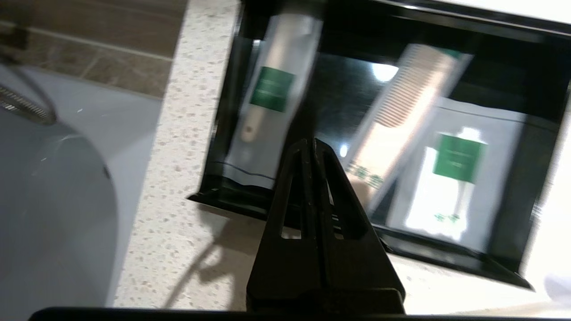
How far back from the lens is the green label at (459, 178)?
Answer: ~7.8in
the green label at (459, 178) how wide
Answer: ~1.1in
